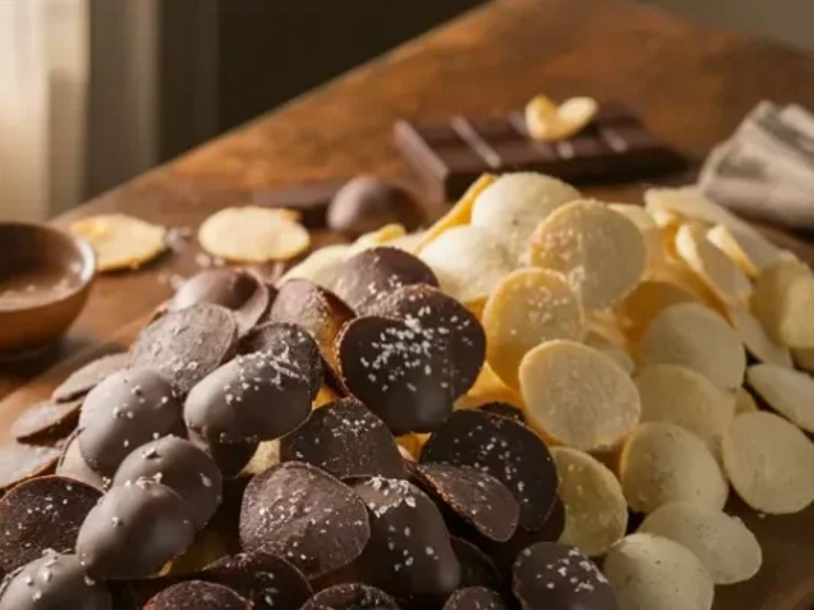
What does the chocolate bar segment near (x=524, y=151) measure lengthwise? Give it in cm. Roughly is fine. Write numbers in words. fourteen centimetres
